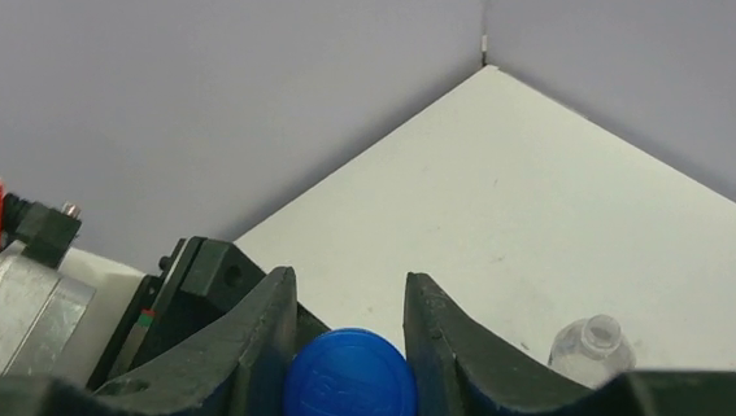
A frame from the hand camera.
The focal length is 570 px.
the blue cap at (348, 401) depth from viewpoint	12.0 centimeters
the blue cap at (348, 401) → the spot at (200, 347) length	4.2 centimeters
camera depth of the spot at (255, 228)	83.5 centimeters
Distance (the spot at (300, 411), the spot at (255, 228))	73.1 centimeters
